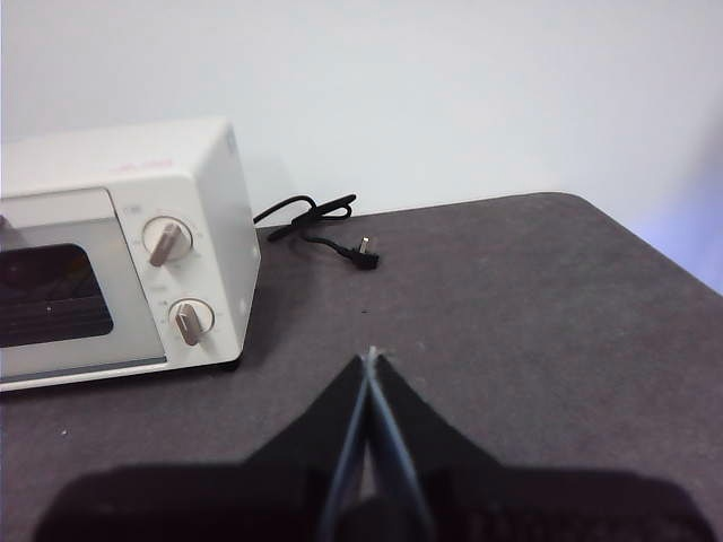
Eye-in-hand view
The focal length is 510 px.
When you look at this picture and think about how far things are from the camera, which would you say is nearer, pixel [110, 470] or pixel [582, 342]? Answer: Pixel [110, 470], by the look of it.
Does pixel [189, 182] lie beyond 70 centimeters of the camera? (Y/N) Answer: N
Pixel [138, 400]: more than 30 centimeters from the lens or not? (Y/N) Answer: Y
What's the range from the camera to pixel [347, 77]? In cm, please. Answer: It's roughly 70.8 centimeters from the lens.
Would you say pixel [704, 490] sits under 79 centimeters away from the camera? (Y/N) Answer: Y
